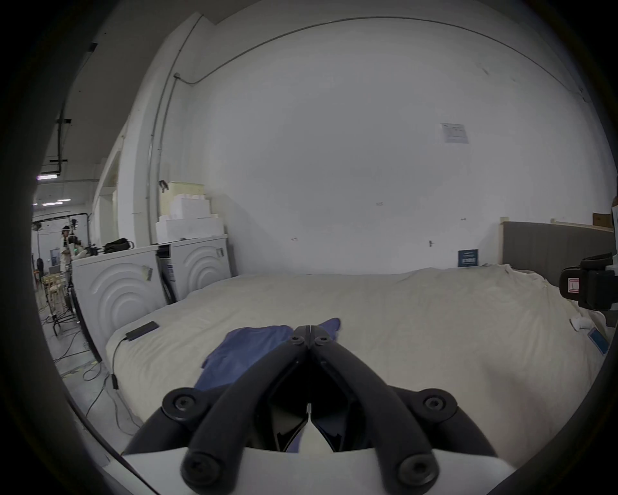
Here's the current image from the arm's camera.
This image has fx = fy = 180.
> Does pixel (360, 356) lie farther from the camera than pixel (213, 261)? (Y/N)
N
> ok so pixel (323, 340) and pixel (230, 280), which one is further away from the camera in this shot
Reply in plain English.
Out of pixel (323, 340) and pixel (230, 280), the one further from the camera is pixel (230, 280).
> Estimate the distance that separates pixel (230, 280) and pixel (453, 291). Reply in plain English.
distance from pixel (230, 280) to pixel (453, 291) is roughly 133.5 cm
